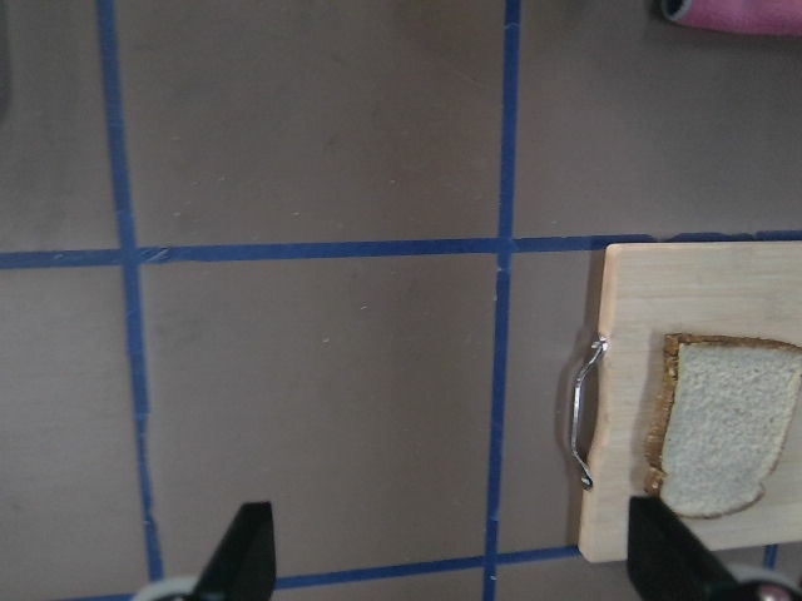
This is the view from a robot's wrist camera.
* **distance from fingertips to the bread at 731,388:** 337 millimetres
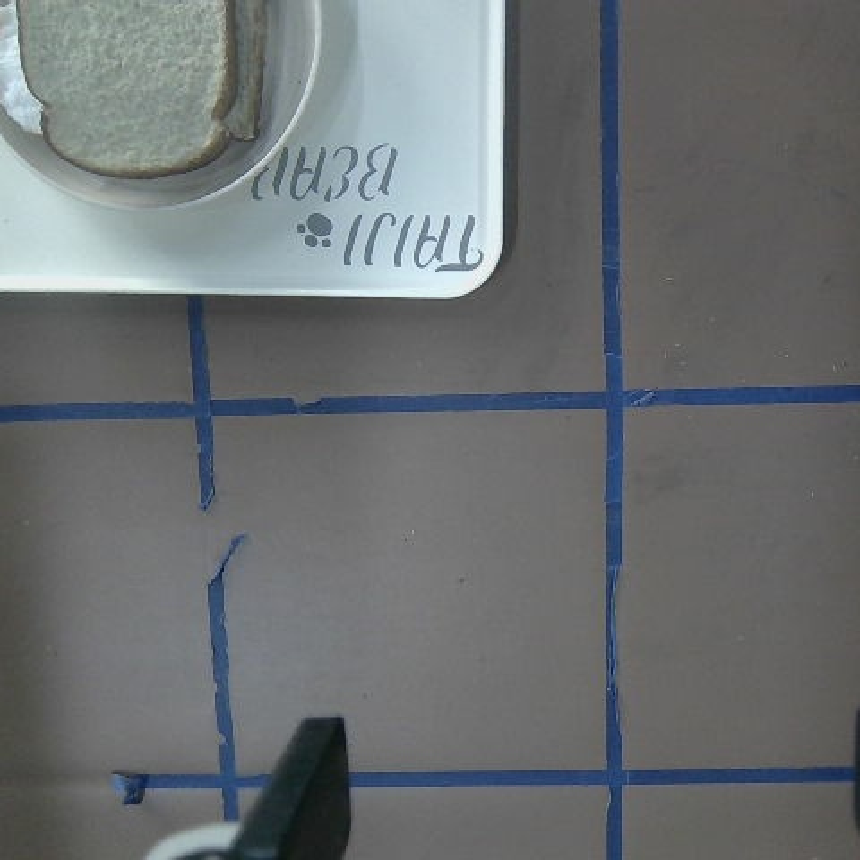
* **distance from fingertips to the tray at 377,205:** 383 millimetres
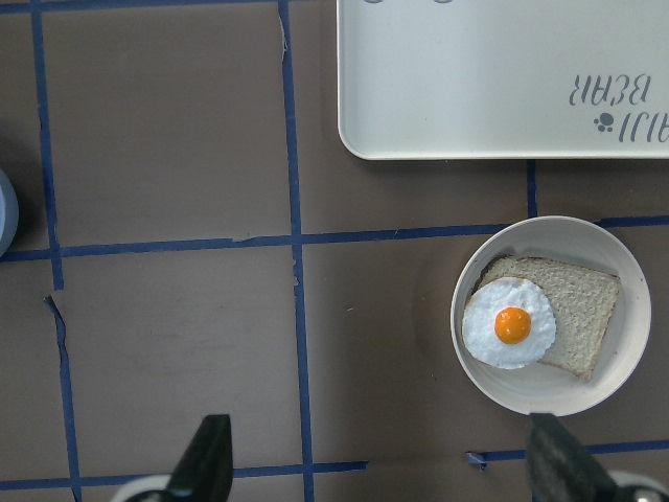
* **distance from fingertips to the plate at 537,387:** 395 millimetres
